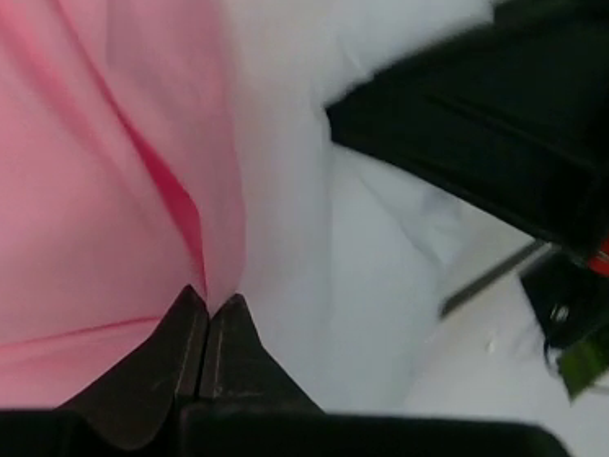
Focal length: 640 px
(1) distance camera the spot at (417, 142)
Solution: 19.2 centimetres
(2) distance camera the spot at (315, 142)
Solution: 19.7 centimetres
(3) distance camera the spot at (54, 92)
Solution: 22.5 centimetres
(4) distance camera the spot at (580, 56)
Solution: 16.6 centimetres
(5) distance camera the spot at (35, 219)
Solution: 23.6 centimetres
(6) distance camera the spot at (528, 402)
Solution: 53.6 centimetres
